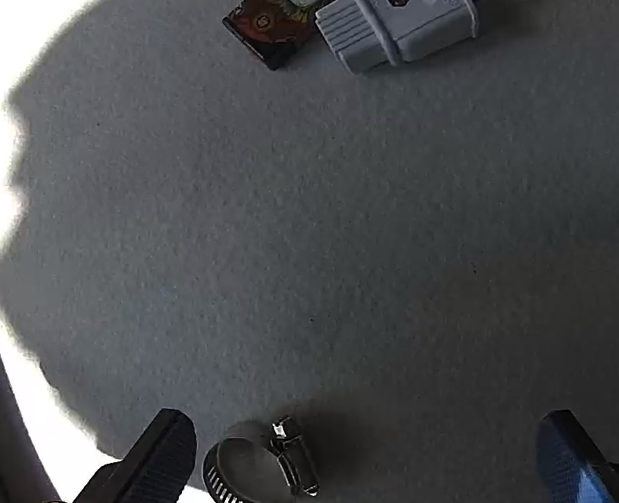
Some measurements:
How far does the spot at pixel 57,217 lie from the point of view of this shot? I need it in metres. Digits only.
0.187
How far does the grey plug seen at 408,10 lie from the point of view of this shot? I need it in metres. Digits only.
0.130
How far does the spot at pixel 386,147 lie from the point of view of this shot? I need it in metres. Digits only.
0.154
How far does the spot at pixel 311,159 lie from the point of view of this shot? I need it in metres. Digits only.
0.160
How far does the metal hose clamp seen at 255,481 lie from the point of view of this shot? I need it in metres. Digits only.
0.157
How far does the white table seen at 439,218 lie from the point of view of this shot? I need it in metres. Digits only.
0.152
